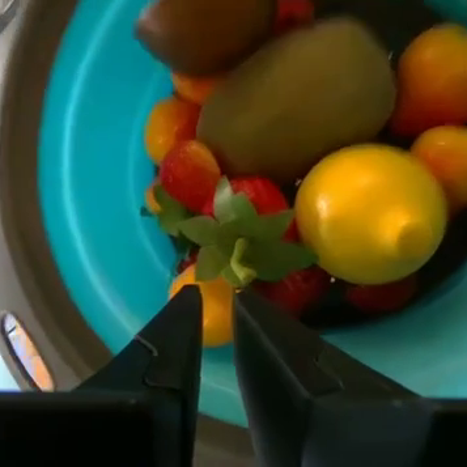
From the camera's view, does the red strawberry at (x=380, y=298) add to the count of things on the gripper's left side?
no
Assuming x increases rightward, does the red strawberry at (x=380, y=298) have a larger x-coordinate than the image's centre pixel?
yes
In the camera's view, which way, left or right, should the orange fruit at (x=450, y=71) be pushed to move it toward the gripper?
left
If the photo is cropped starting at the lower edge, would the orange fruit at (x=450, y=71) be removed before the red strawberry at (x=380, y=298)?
no
